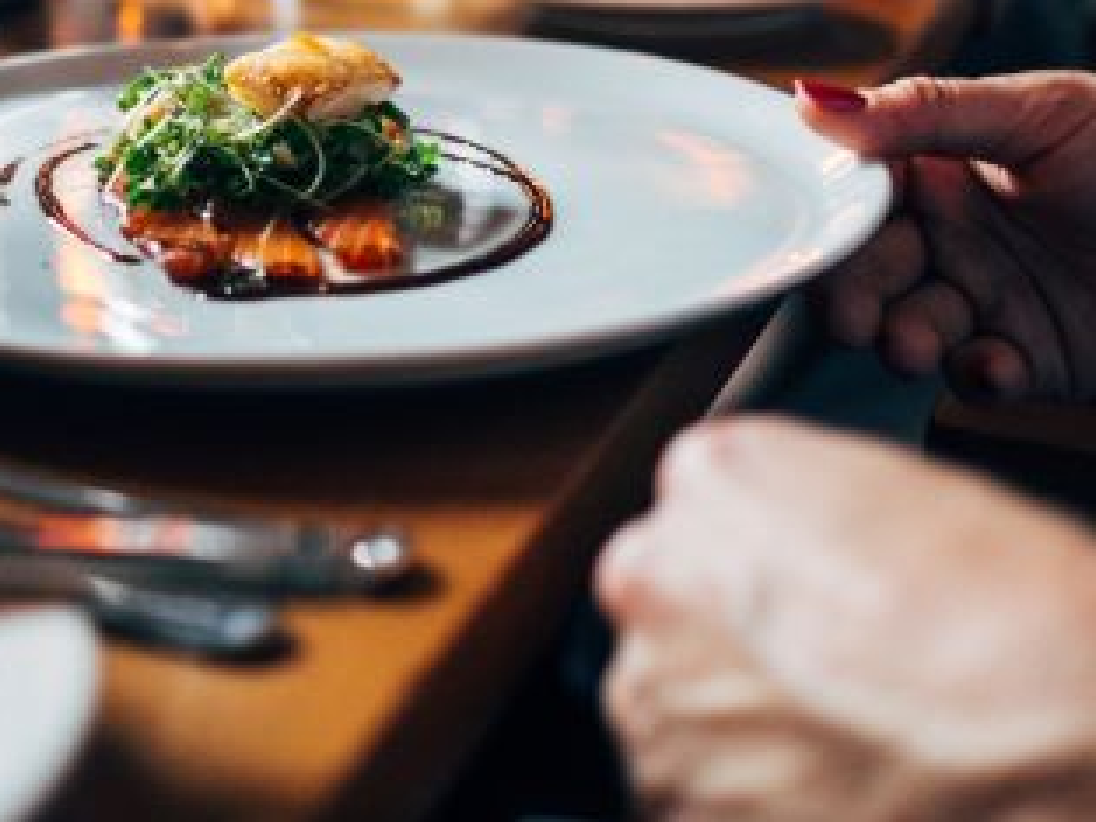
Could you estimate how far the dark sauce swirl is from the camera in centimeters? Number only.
75.5
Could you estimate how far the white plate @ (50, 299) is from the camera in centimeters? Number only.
74.8
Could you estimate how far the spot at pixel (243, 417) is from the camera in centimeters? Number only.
70.4
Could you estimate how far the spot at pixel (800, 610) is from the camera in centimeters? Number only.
60.5
